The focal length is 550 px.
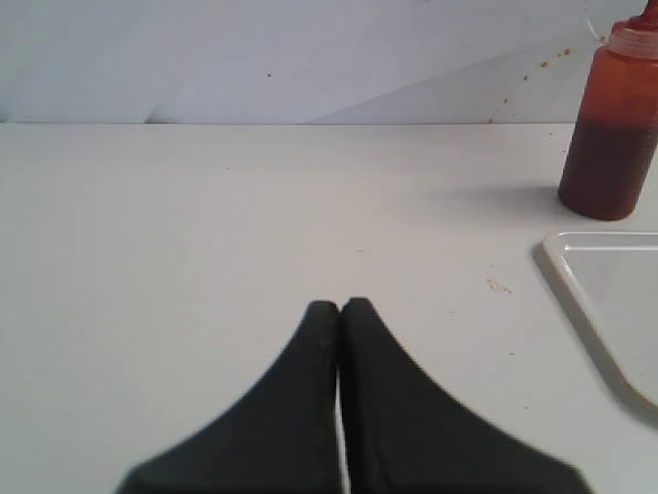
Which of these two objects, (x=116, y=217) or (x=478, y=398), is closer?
(x=478, y=398)

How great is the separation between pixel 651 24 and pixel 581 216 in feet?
0.565

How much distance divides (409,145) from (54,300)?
403mm

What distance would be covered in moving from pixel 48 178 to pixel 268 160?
0.218m

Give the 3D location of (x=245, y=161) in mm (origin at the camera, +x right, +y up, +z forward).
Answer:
(-91, 93, 592)

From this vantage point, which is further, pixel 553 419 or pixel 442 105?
pixel 442 105

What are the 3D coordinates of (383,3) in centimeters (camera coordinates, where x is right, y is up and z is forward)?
(6.0, 26.5, 58.8)

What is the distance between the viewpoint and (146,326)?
38.2 cm

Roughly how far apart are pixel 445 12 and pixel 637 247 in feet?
1.047

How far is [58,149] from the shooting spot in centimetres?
60.5

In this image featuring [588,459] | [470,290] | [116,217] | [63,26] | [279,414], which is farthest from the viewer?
[63,26]

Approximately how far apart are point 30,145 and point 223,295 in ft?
1.156

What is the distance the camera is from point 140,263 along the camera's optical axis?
43.9cm

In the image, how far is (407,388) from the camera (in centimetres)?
8.3

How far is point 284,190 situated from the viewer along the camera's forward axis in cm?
54.1

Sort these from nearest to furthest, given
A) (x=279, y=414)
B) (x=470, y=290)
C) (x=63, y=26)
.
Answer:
1. (x=279, y=414)
2. (x=470, y=290)
3. (x=63, y=26)

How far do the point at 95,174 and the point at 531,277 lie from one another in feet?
1.396

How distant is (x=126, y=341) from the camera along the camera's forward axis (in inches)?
14.57

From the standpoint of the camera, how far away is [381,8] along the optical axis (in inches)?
23.26

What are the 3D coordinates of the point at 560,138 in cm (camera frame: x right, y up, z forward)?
(28.1, 13.3, 66.4)

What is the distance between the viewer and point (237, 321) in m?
0.388

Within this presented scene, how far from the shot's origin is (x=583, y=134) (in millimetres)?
494

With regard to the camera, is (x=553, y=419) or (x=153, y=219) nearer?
(x=553, y=419)
